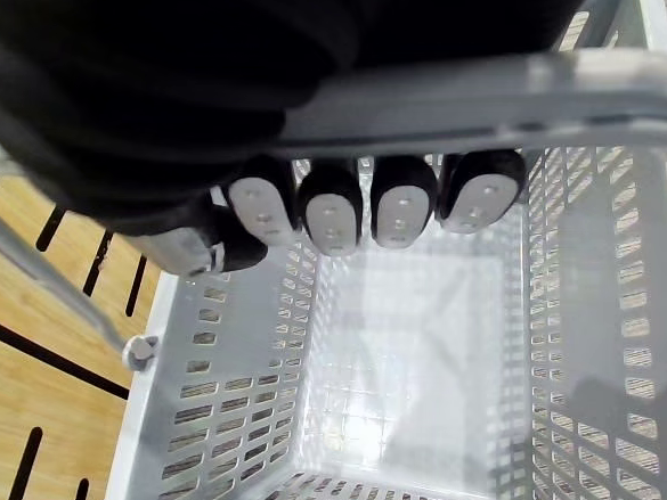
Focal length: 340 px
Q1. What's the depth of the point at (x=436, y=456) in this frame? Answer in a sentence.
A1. The distance between the lens and the point at (x=436, y=456) is 30.5 cm.

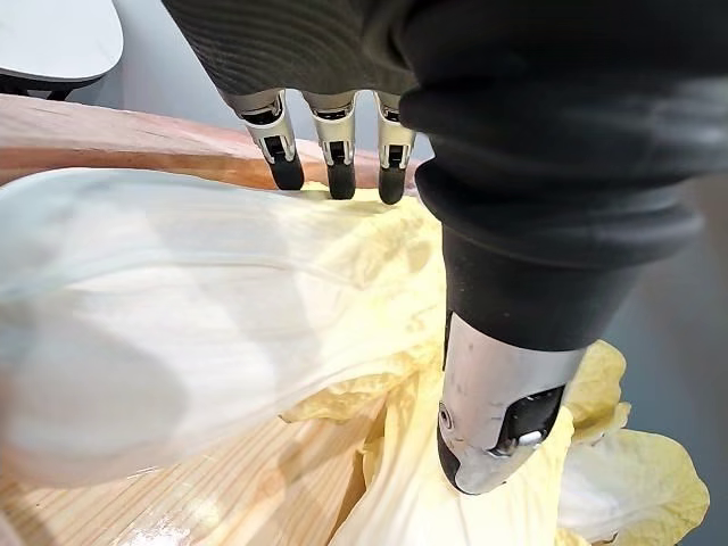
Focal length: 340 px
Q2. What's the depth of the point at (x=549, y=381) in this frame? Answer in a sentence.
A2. The distance between the lens and the point at (x=549, y=381) is 7.4 cm.

